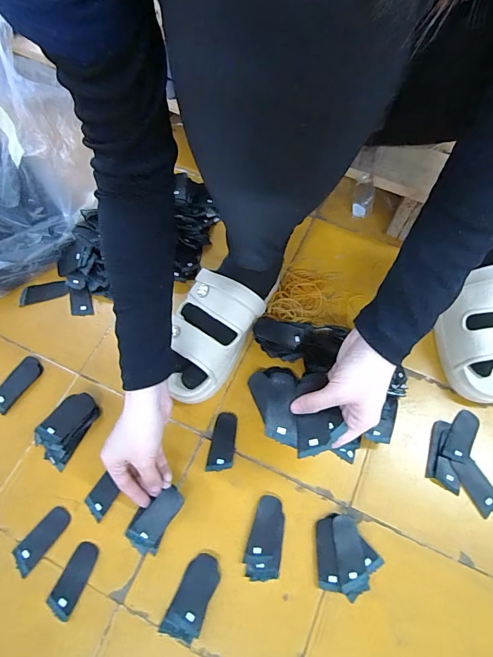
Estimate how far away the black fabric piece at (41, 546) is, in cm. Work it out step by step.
Edges: (68, 511), (16, 567)
True size ≈ 9.2 cm
Apparent size = √((68 − 16)² + (567 − 511)²) = 76 px
Focal length ≈ 360 px
Depth = focal length × true size / apparent size = 360 × 9.2 / 76 = 43.6 cm
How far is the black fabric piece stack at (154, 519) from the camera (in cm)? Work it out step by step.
Edges: (174, 485), (137, 550)
True size ≈ 8.8 cm
Apparent size = √((174 − 137)² + (550 − 485)²) = 75 px
Depth = focal length × true size / apparent size = 360 × 8.8 / 75 = 42.2 cm
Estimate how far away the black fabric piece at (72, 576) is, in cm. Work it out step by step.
Edges: (93, 543), (54, 616)
True size ≈ 9.5 cm
Apparent size = √((93 − 54)² + (616 − 543)²) = 83 px
Depth = focal length × true size / apparent size = 360 × 9.5 / 83 = 41.2 cm
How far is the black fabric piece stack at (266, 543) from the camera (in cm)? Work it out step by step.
Edges: (269, 495), (259, 581)
True size ≈ 10.3 cm
Apparent size = √((269 − 259)² + (581 − 495)²) = 87 px
Depth = focal length × true size / apparent size = 360 × 10.3 / 87 = 42.6 cm
